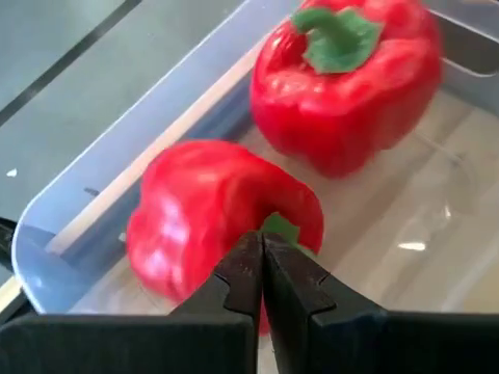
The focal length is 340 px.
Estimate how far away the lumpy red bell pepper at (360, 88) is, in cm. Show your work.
True size ≈ 7.4 cm
Edges: (252, 88), (436, 88)
Size in the image = 436 - 252 = 184 px
Depth = focal length * true size / size in the image = 340 * 7.4 / 184 = 13.7 cm
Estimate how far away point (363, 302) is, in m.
0.063
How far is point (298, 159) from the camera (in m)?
0.158
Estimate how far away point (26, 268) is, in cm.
17.1
